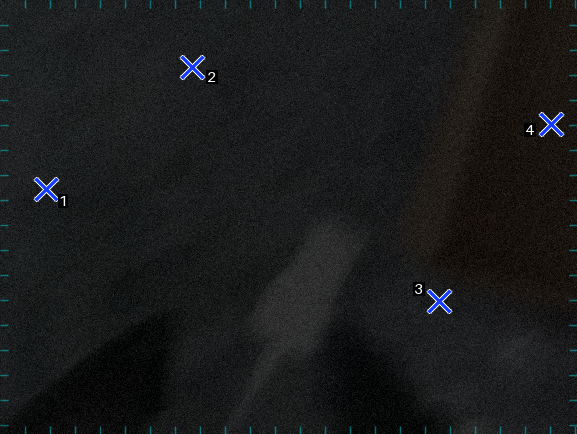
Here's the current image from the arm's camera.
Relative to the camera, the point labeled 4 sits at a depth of 19.4 cm.
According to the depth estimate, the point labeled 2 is 19.7 cm from the camera.
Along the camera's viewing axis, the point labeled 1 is 20.6 cm out.
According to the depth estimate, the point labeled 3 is 19.7 cm from the camera.
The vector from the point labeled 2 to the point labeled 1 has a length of 6.4 cm.
